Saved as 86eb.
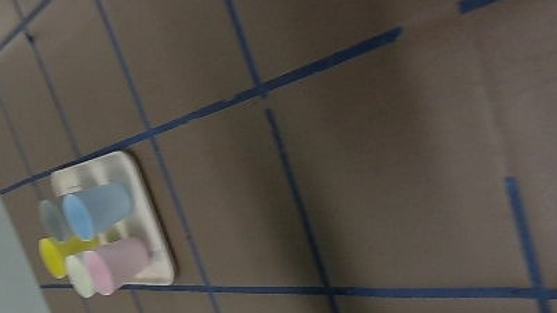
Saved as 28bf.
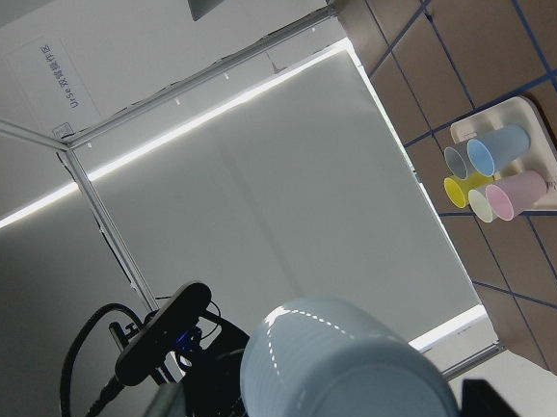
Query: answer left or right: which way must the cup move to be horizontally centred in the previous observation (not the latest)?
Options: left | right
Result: right
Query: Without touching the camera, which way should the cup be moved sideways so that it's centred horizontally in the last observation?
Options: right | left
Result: left
